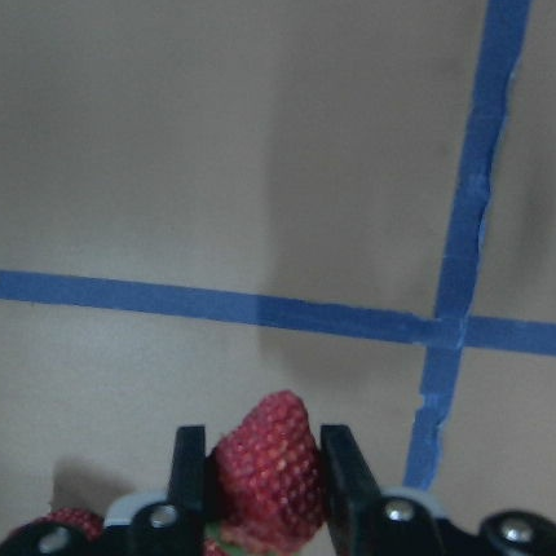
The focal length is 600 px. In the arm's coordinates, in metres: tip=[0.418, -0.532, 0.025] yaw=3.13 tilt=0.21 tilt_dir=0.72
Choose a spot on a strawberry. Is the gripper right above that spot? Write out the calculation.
Strawberry: at (269, 472)
Spot straight below the gripper: (263, 463)
Gap right in the image ≈ 0.004 m
Gap up in the image ≈ 0.012 m
Image right, in the arm's axes = (cos(yaw), sin(yaw)) = (cos(3.13), sin(3.13)) = (-1.000, 0.012)
Image up, in the arm's axes = (-sin(yaw), cos(yaw)) = (-0.012, -1.000)
Move = gap right · image right + gap up · image up = 0.004 · (-1.000, 0.012) + 0.012 · (-0.012, -1.000) = (-0.004, -0.012) m
New position = tip + move = (0.418, -0.532) + (-0.004, -0.012) = (0.414, -0.544) m
Length of the move = √((-0.004)² + (-0.012)²) = 0.013 m
Lined up (within 0.02 m)? 0.013 < 0.02, so yes
